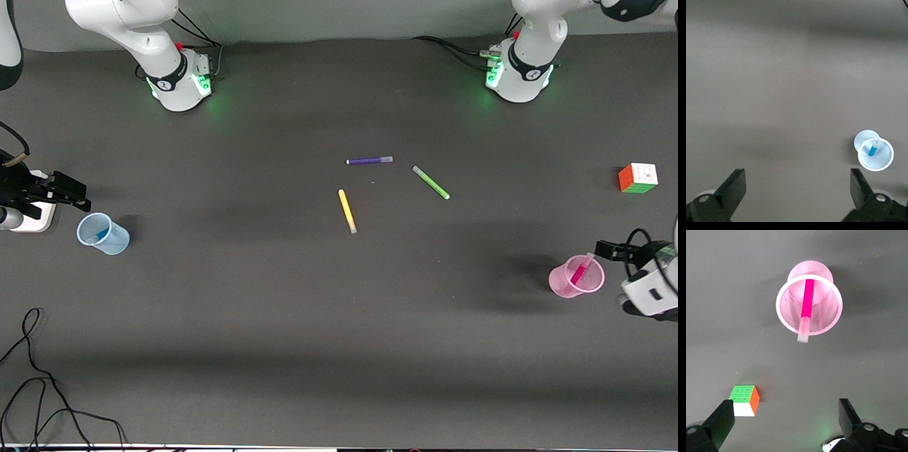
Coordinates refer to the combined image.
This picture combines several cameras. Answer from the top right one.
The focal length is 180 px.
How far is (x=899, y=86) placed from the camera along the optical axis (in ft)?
1.674

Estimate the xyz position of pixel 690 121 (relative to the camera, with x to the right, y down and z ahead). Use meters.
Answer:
(-0.352, 0.036, 0.603)

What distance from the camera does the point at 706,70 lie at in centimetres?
57.1

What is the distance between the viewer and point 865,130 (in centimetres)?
53.9

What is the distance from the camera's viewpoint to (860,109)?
20.95 inches

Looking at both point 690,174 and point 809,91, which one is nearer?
point 809,91

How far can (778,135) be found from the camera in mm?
574

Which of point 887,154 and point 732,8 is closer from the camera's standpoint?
point 887,154

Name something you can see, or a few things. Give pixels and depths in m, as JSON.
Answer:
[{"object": "blue cup", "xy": [885, 162], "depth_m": 0.461}]

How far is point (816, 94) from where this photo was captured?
54.2cm

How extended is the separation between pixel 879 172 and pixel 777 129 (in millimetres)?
350

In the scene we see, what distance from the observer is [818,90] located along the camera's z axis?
1.769ft

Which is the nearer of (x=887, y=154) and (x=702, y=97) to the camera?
(x=887, y=154)

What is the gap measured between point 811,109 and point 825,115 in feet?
0.158

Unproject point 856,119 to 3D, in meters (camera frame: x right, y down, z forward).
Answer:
(0.183, 0.028, 0.538)

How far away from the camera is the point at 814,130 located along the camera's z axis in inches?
21.97

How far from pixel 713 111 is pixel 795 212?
434 mm

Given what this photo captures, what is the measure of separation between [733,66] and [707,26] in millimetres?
140
